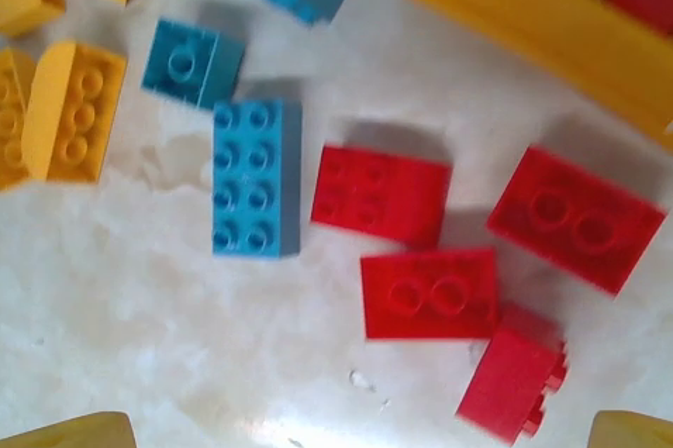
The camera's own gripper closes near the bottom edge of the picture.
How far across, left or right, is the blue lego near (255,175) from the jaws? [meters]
0.041 meters left
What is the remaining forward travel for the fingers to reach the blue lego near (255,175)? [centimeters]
14.2 centimeters
